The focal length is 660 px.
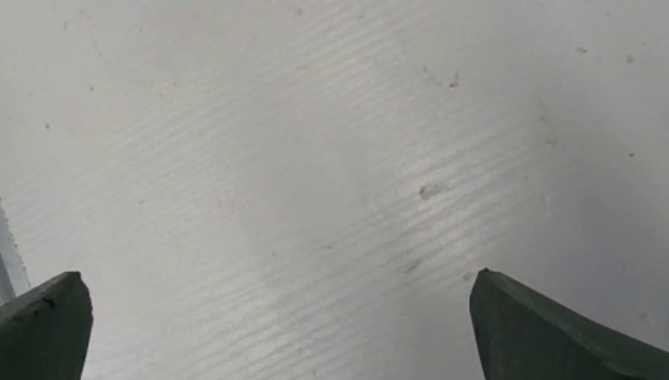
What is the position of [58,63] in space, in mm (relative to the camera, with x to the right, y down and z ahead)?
(-135, -62, 313)

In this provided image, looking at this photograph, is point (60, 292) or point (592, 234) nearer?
point (60, 292)

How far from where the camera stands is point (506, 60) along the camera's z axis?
0.868 feet

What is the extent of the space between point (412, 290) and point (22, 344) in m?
0.181

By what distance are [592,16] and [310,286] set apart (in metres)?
0.152

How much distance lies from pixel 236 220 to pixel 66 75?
0.376ft

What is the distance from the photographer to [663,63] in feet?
0.826

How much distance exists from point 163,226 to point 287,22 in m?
0.106

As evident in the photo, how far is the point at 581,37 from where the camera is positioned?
0.850 ft

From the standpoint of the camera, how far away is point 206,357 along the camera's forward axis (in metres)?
0.284

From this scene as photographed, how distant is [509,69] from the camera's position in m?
0.264

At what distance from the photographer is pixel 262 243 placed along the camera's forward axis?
0.282 metres

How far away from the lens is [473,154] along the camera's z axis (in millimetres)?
265

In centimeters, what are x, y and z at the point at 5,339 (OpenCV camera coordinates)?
(-5.3, 2.4, 10.1)

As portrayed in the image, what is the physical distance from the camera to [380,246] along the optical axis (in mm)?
270

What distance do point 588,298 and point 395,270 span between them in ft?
0.239

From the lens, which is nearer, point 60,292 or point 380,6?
point 60,292

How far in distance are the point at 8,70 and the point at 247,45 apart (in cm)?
12.9

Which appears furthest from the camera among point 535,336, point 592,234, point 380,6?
point 380,6

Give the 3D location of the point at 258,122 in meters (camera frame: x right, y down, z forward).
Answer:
(-0.034, -0.029, 0.286)

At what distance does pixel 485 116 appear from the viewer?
265 mm

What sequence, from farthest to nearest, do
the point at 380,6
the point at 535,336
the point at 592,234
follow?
1. the point at 380,6
2. the point at 592,234
3. the point at 535,336
